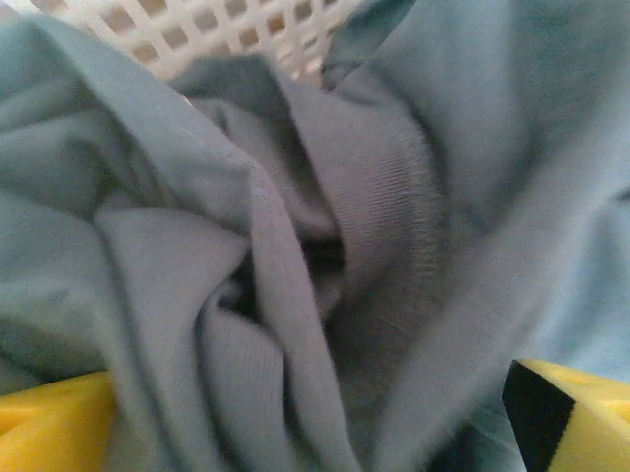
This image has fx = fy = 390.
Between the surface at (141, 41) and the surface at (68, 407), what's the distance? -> Measured in 3D, the distance from the surface at (141, 41) to the surface at (68, 407) is 0.097 meters.
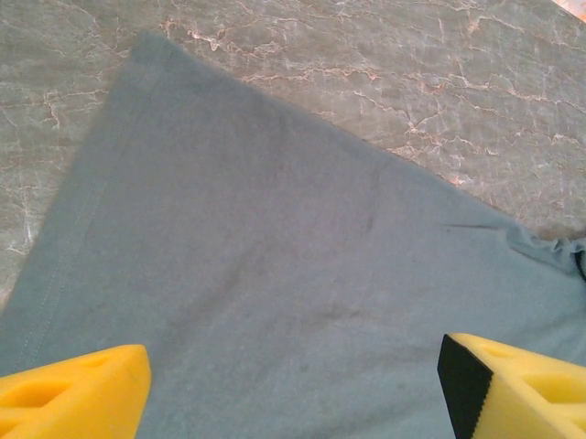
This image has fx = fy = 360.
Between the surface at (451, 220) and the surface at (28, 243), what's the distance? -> Measured in 3D, the distance from the surface at (451, 220) to the surface at (28, 243) is 0.295 meters.
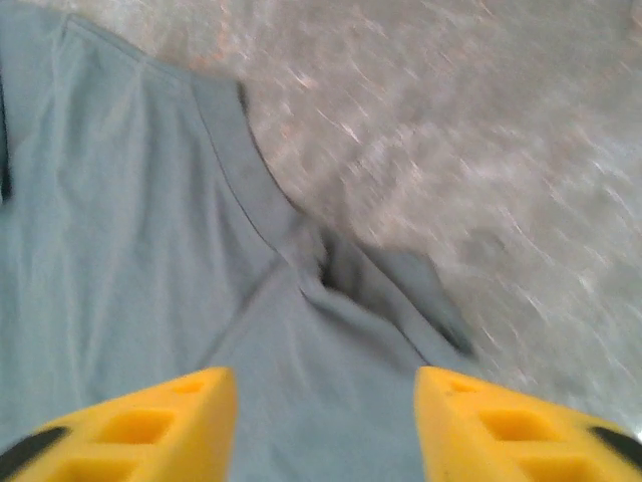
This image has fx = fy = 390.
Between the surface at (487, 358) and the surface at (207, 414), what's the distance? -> Measured in 3D, the distance from the surface at (487, 358) to the surface at (207, 414) is 0.143 meters.
